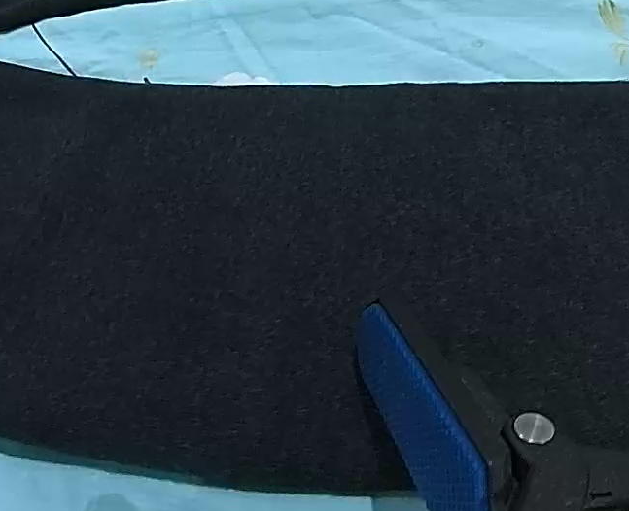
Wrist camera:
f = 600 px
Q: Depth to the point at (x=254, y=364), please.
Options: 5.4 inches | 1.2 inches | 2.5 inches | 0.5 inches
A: 5.4 inches
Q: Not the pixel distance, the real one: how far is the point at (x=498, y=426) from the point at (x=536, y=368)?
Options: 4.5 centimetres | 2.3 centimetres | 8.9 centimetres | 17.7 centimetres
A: 4.5 centimetres
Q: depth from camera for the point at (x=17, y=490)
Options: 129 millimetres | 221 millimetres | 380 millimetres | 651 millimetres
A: 129 millimetres
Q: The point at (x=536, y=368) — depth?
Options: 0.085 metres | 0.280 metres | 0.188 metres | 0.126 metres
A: 0.126 metres
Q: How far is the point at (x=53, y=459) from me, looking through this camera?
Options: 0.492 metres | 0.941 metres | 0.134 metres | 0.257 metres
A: 0.134 metres
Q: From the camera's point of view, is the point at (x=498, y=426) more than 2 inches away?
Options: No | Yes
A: Yes
